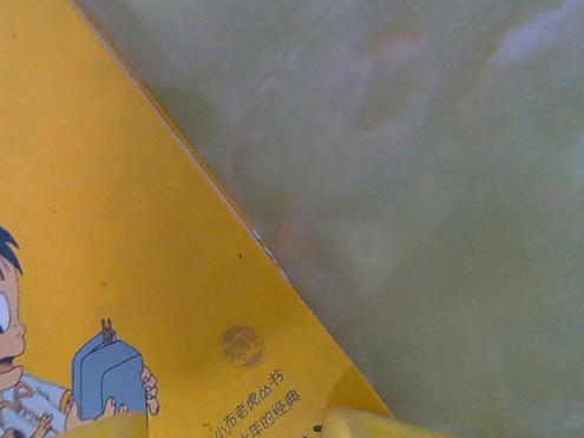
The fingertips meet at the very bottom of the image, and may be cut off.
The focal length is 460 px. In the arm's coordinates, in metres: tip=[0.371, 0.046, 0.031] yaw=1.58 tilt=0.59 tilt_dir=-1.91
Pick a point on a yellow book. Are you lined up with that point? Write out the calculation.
Yellow book: pixel (57, 273)
Going straight down, the gripper lands at: (250, 418)
Gap right in the image ≈ -0.052 m
Gap up in the image ≈ 0.025 m
Image right, in the arm's axes = (cos(yaw), sin(yaw)) = (cos(1.58), sin(1.58)) = (-0.009, 1.000)
Image up, in the arm's axes = (-sin(yaw), cos(yaw)) = (-1.000, -0.009)
Move = gap right · image right + gap up · image up = -0.052 · (-0.009, 1.000) + 0.025 · (-1.000, -0.009) = (-0.025, -0.052) m
New position = tip + move = (0.371, 0.046) + (-0.025, -0.052) = (0.346, -0.006) m
Distance to move = √((-0.025)² + (-0.052)²) = 0.058 m
Lined up (within 0.02 m)? 0.058 ≥ 0.02, so no
